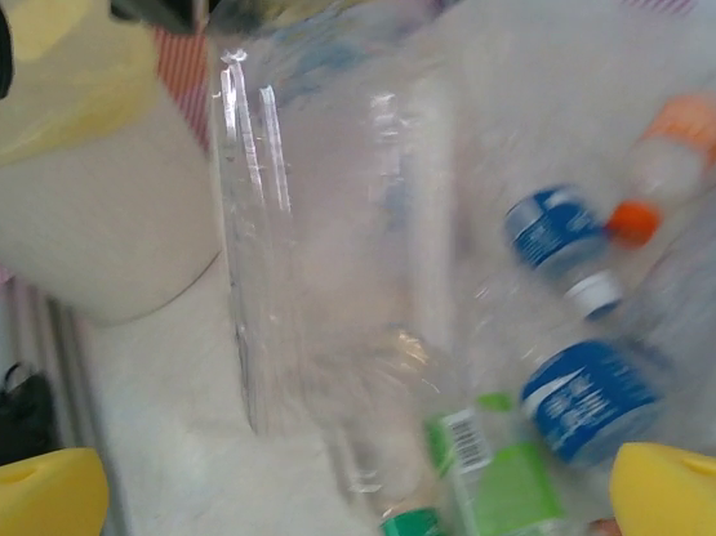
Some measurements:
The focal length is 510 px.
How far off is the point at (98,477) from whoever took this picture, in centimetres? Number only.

9.1

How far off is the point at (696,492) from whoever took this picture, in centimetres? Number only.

7.1

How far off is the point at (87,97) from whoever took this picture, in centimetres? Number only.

34.4

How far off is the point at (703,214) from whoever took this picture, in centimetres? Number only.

33.6

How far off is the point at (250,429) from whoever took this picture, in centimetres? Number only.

39.3

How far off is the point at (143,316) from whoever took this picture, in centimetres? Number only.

50.6

